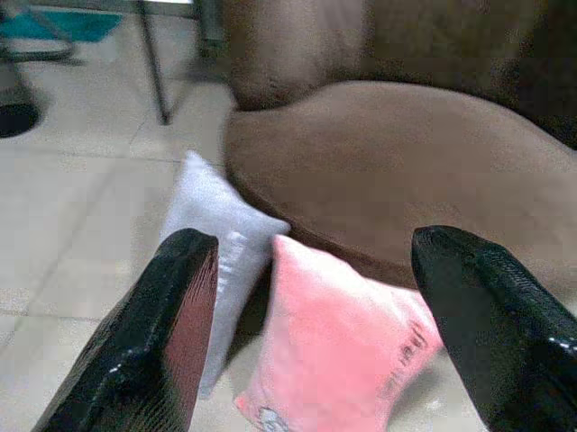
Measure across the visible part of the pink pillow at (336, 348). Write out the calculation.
True size: about 23.0 cm
Edges: (265, 331), (421, 369)
Size in pixels = sqrt((421 - 265)^2 + (369 - 331)^2) = 161 px
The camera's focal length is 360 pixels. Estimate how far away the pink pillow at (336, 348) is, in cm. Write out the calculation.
Distance = focal length * true size / size in pixels = 360 * 23.0 / 161 = 51.4 cm
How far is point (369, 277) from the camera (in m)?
0.535
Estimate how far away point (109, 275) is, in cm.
85.9
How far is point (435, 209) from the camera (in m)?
0.526
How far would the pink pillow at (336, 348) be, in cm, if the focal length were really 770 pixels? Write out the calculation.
Distance = focal length * true size / size in pixels = 770 * 23.0 / 161 = 110.0 cm
